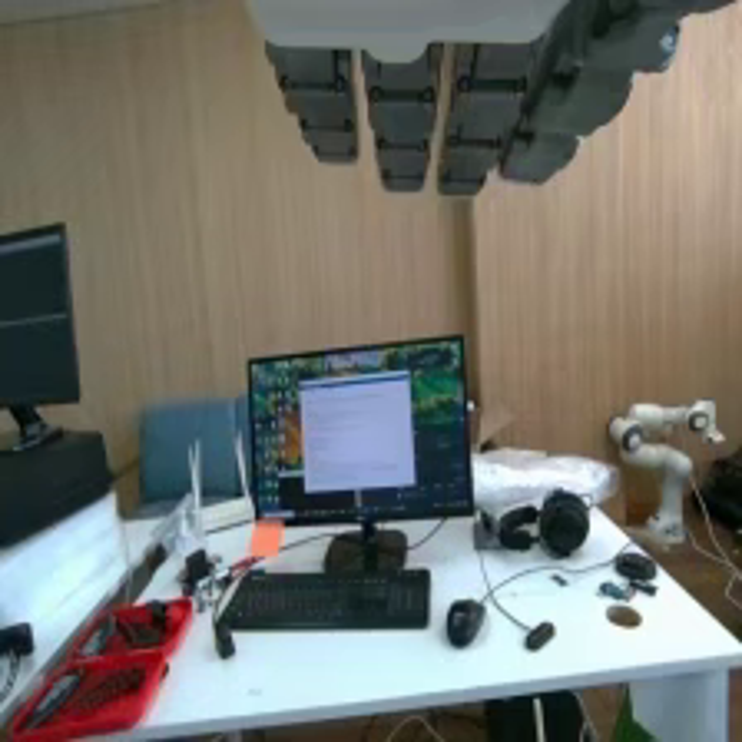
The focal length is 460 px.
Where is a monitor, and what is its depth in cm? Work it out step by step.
Location: (359, 435)
Edge pixels: (252, 462), (467, 448)
Size in pixels = √((467 - 252)² + (462 - 448)²) = 215 px
Real size ≈ 53.0 cm
Depth = focal length × real size / size in pixels = 460 × 53.0 / 215 = 113.4 cm
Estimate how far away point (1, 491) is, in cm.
98.1
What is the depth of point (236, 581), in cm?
110.1
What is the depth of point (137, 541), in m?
1.399
